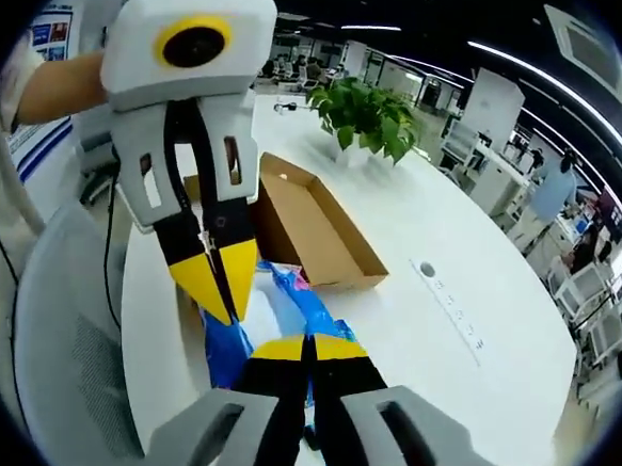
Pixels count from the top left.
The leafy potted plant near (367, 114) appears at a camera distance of 55.8 cm.
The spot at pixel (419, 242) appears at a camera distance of 51.1 cm.
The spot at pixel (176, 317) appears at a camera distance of 28.1 cm.
